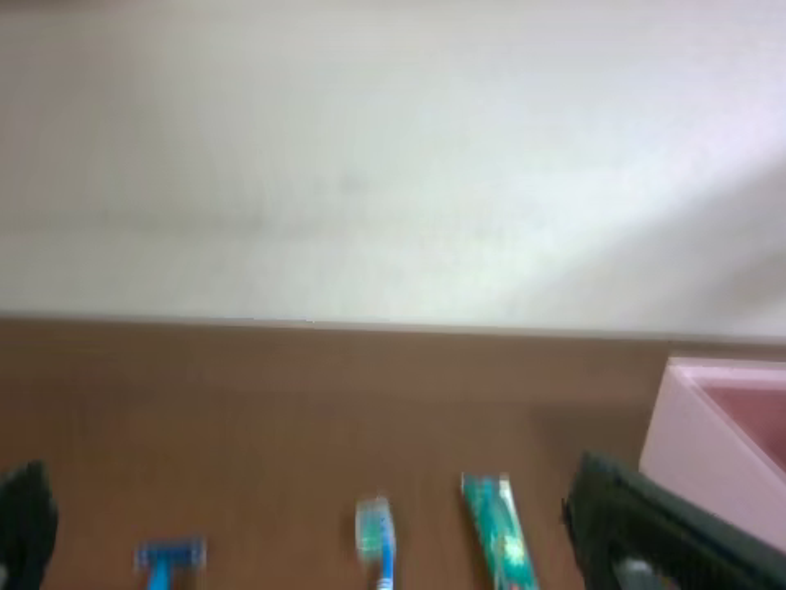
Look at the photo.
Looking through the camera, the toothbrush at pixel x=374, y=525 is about 34.7 centimeters away.
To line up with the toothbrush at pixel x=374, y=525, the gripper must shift right.
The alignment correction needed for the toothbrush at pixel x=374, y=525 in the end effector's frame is 3.8 centimeters to the right and 21.5 centimeters down.
